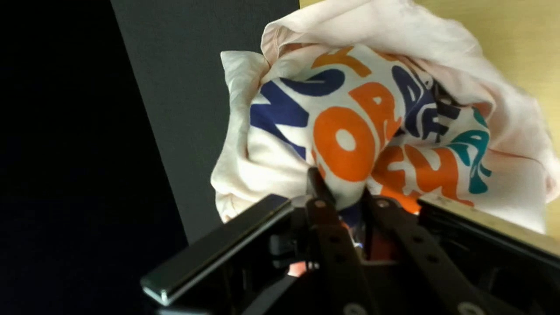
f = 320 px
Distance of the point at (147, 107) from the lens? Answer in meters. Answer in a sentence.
The photo places the point at (147, 107) at a depth of 2.23 meters.
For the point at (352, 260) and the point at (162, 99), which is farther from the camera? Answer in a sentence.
Comparing how far the point at (352, 260) and the point at (162, 99) are from the camera, the farther is the point at (162, 99).
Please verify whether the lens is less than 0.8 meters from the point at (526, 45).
yes
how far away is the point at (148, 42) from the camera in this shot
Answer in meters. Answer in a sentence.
The point at (148, 42) appears at a camera distance of 1.93 meters.
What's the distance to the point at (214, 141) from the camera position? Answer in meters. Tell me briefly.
The depth of the point at (214, 141) is 2.11 meters.
